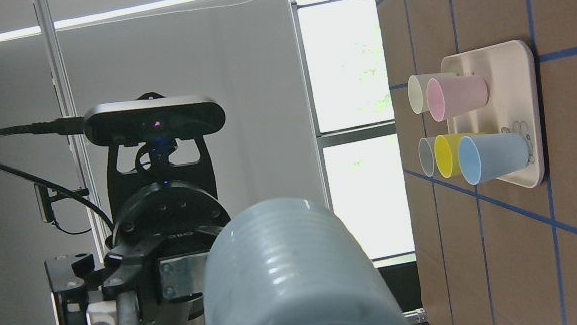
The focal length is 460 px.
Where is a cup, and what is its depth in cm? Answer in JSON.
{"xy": [488, 156], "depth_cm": 69.1}
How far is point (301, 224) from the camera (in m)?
0.159
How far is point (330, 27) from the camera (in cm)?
230.2
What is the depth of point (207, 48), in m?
2.248
